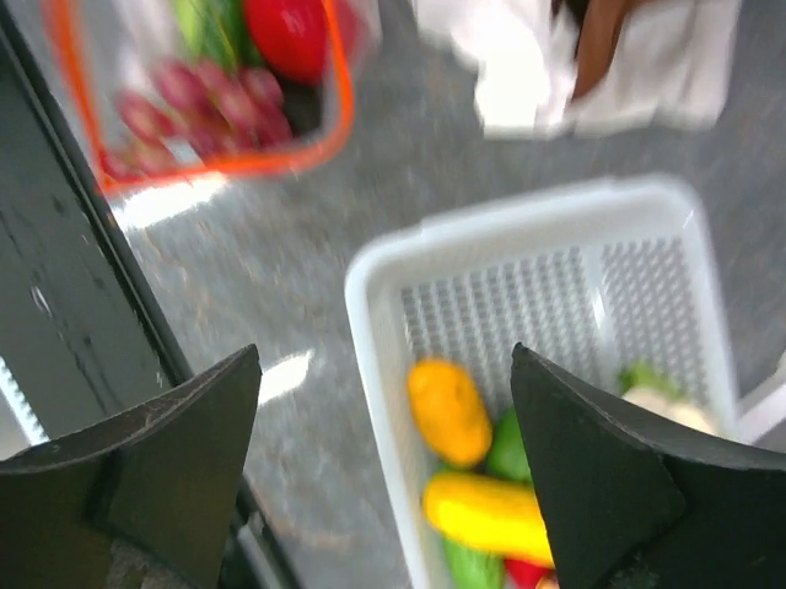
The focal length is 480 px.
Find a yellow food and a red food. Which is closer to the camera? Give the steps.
Yellow food: at (486, 514), depth: about 35.1 cm
Red food: at (287, 30), depth: about 27.9 cm
Comparison: 27.9 < 35.1
Answer: red food
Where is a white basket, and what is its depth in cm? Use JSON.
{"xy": [593, 273], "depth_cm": 44.1}
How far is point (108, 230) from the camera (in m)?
0.406
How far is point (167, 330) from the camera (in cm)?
41.5
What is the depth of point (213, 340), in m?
0.419
